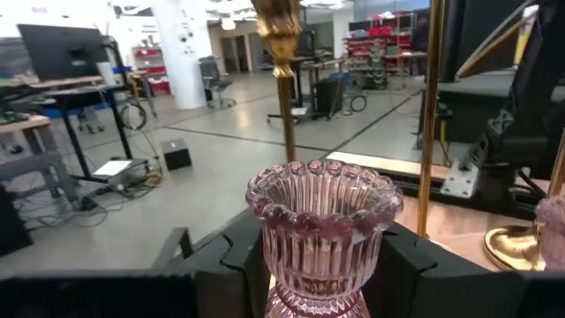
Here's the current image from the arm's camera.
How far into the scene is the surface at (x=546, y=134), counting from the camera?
approx. 1.4 feet
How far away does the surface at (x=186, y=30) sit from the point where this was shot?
approx. 17.2 feet
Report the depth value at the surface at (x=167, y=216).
approx. 7.4 feet
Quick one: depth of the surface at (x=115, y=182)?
approx. 9.0 feet
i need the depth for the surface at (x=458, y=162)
approx. 1.7 feet
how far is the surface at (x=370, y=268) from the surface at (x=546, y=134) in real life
approx. 1.7 feet
